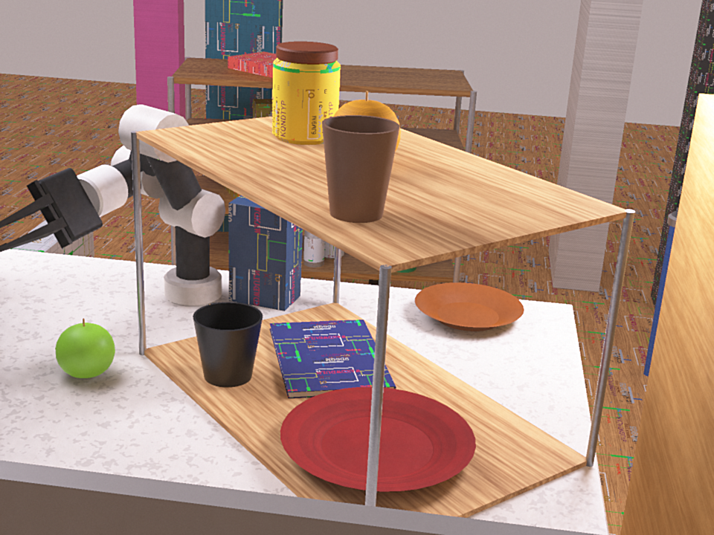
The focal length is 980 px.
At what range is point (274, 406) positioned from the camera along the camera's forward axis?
3.765 ft

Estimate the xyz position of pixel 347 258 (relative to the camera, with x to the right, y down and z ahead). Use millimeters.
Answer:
(-27, -25, 2872)

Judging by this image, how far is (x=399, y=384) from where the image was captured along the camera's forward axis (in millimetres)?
1213

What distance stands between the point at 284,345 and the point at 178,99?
2972 millimetres

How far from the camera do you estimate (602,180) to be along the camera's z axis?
3.091 metres

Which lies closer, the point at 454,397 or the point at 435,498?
the point at 435,498

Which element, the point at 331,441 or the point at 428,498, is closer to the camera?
the point at 428,498

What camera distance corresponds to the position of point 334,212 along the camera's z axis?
902 mm

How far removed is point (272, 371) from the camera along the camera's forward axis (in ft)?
4.031

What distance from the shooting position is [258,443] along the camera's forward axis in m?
1.073

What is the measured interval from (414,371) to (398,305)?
21.7 centimetres

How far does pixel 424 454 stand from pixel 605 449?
4.556ft

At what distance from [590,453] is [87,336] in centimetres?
59.7

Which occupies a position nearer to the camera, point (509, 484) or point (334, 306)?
point (509, 484)

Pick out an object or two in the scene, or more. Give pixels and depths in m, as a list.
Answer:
- book [325,356]: 1.254 m
- plate [407,439]: 1.087 m

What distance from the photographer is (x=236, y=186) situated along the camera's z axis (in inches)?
38.65

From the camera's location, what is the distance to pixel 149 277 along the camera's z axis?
59.21 inches

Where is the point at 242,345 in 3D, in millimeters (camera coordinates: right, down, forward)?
(-135, 92, 1160)
